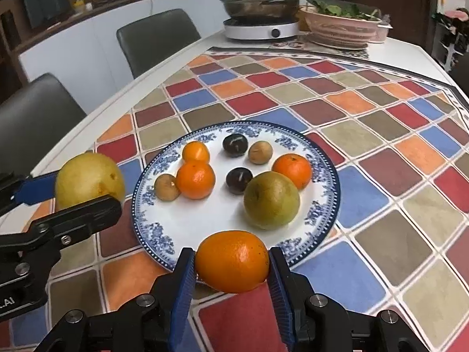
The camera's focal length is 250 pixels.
Input: If paper is unrolled rightward across the image from beyond both, which of the small orange @ (x=230, y=259) or the round tan fruit @ (x=91, y=175) vanishes under it second?
Output: the small orange
Input: If the small orange @ (x=230, y=259) and the round tan fruit @ (x=91, y=175) swapped places, which one would move leftward in the picture, the small orange @ (x=230, y=259) or the round tan fruit @ (x=91, y=175)?
Output: the small orange
Input: With image rows numbered from the top starting at zero, is the row number of the small orange @ (x=230, y=259) larger than that of the round tan fruit @ (x=91, y=175)?
Output: yes
